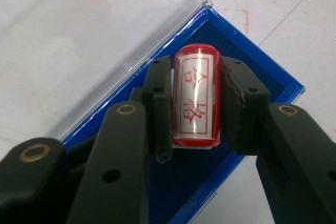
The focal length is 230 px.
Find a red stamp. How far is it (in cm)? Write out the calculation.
Pixel: (196, 98)
Edges: (196, 44), (196, 147)
Size in the image = 147 - 44 = 103 px
Physical size ≈ 4.6 cm
Distance = focal length * physical size / size in the image = 230 * 4.6 / 103 = 10.3 cm
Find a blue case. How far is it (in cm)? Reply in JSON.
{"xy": [277, 84], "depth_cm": 14.3}
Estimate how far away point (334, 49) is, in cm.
16.4
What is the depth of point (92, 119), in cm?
13.2
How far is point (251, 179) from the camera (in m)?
0.146
